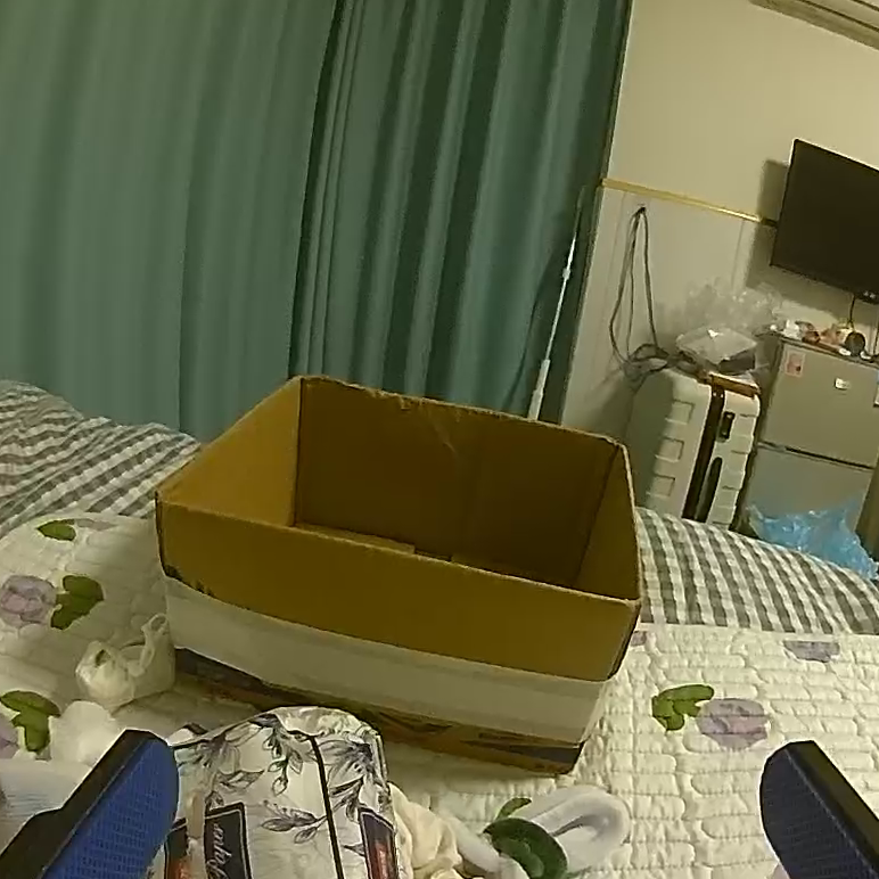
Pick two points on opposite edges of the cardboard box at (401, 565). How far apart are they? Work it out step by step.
Physical span ≈ 21.5 cm
Edges: (157, 511), (635, 617)
Apparent span = √((635 - 157)² + (617 - 511)²) = 490 px
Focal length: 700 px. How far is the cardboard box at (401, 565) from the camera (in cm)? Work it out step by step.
Depth = focal length · physical span / apparent span = 700 · 21.5 / 490 = 30.7 cm
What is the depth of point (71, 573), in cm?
39.3
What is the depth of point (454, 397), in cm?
230.0
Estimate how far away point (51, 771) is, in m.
0.221
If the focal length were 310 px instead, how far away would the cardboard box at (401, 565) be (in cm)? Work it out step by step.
Depth = focal length · physical span / apparent span = 310 · 21.5 / 490 = 13.6 cm
